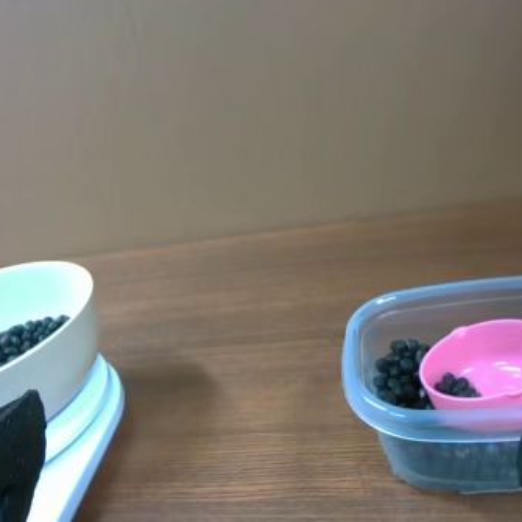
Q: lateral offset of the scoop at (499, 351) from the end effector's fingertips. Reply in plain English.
Probably 118 millimetres to the right.
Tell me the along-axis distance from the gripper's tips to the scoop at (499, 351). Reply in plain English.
It's 165 millimetres.
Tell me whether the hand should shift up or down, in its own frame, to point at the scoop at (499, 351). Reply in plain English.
The gripper should go down.
